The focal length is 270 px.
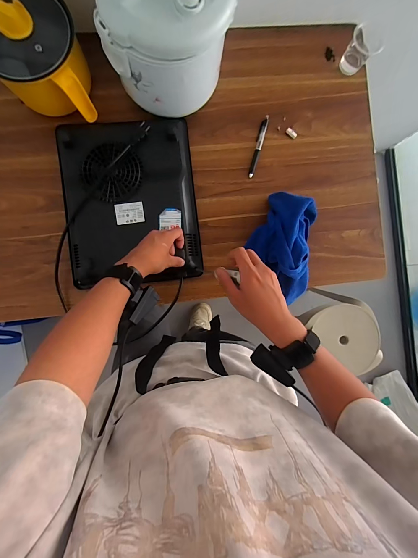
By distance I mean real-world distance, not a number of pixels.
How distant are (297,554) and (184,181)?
1.837ft

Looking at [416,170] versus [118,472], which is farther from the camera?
[416,170]

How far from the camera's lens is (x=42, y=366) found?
261 millimetres

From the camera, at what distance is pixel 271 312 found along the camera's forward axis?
0.38m

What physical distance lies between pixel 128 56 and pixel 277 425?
0.58m

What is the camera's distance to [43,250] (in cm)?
58.2

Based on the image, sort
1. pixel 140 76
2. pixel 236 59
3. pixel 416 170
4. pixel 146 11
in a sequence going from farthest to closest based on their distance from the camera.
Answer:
pixel 416 170, pixel 236 59, pixel 140 76, pixel 146 11

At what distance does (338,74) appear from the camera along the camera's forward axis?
0.66 metres

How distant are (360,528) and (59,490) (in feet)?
0.76

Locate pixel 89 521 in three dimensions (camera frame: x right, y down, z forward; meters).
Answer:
(-0.087, 0.176, 0.195)

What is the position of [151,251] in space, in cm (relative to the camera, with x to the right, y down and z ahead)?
(-9.6, -4.7, 44.8)

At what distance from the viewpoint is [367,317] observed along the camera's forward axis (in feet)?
3.04

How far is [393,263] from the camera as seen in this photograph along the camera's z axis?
4.810 feet

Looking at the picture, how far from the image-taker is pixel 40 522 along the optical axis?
0.597 ft

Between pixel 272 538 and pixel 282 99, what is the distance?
0.76 m

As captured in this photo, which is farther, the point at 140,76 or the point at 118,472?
the point at 140,76

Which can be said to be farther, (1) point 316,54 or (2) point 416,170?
(2) point 416,170

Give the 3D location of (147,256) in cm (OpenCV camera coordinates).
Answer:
(-10.0, -3.7, 43.8)

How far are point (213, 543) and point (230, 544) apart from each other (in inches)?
0.67

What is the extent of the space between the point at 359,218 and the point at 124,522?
2.270ft

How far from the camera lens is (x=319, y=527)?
0.20 meters

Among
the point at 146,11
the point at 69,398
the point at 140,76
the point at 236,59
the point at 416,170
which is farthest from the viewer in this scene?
the point at 416,170

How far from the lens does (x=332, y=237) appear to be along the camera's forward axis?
0.63 metres
